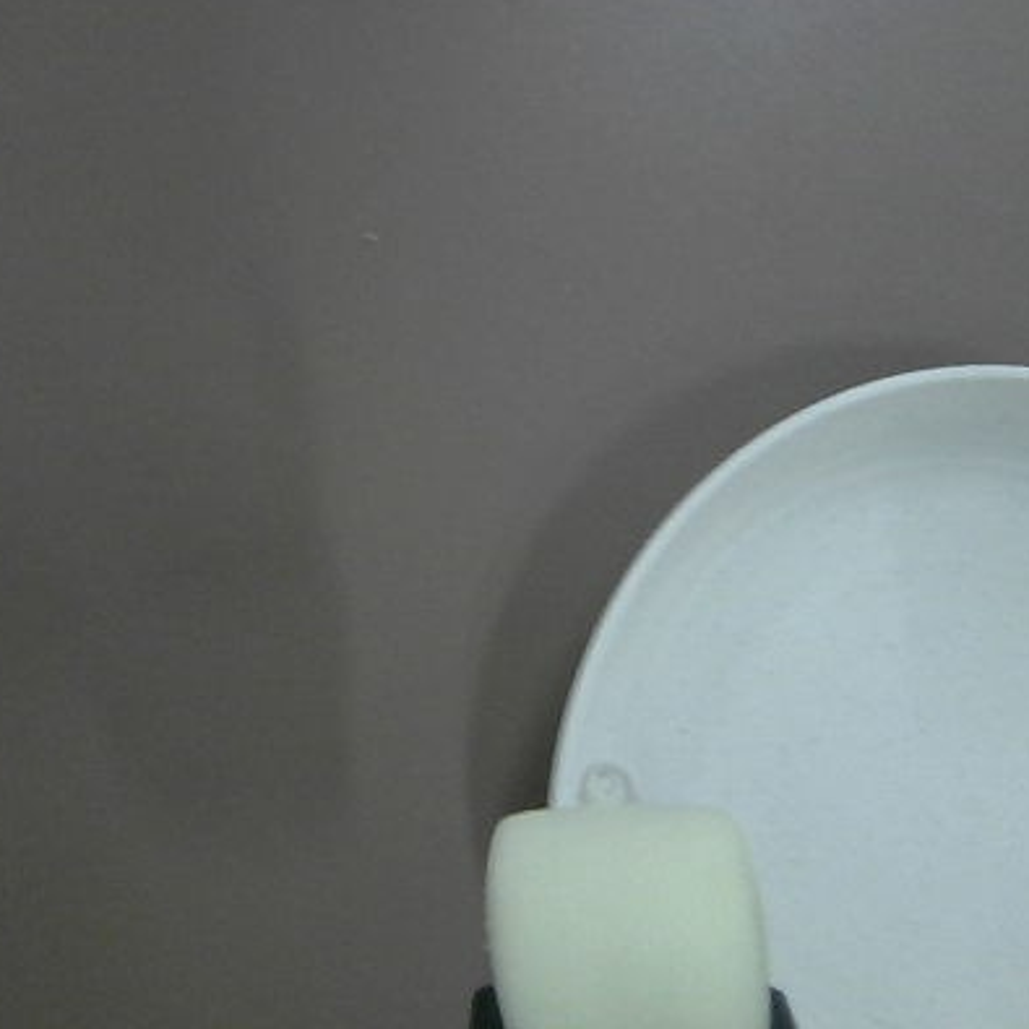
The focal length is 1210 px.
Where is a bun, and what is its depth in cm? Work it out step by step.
Location: (623, 915)
Edges: (488, 916), (761, 916)
Apparent size = 761 − 488 = 273 px
Physical size ≈ 2.9 cm
Distance = focal length × physical size ÷ apparent size = 1210 × 2.9 ÷ 273 = 12.9 cm
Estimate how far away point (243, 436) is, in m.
0.28
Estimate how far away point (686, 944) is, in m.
0.12
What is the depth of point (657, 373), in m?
0.29
